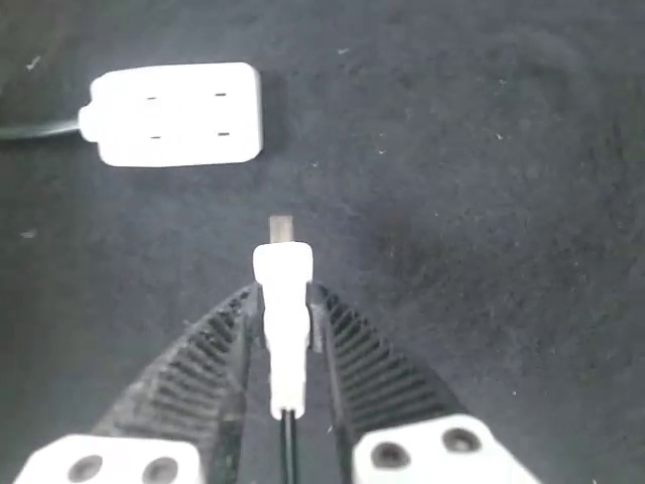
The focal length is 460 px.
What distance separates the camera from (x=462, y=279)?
179 mm

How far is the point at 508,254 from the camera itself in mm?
177

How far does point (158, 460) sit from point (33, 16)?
15.3cm

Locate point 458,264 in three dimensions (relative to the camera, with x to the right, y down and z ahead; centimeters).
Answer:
(5.5, 1.2, 17.7)

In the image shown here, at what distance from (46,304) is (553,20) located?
0.212 m

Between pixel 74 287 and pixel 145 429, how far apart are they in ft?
0.385

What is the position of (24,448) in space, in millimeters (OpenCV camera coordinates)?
(-124, 90, 194)

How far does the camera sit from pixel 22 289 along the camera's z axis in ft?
0.580

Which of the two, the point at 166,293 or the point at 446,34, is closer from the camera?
the point at 446,34

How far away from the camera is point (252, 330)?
11.4 cm

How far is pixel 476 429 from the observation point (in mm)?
78

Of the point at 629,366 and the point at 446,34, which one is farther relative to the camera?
the point at 629,366

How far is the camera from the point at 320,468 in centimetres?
19.8

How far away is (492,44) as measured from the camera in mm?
159

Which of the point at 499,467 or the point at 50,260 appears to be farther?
the point at 50,260

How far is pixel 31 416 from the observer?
190mm

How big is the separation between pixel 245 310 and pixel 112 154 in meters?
0.075

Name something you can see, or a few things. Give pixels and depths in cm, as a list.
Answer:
- white outlet socket (172, 113): 14.4 cm
- white two-prong plug (282, 269): 12.6 cm
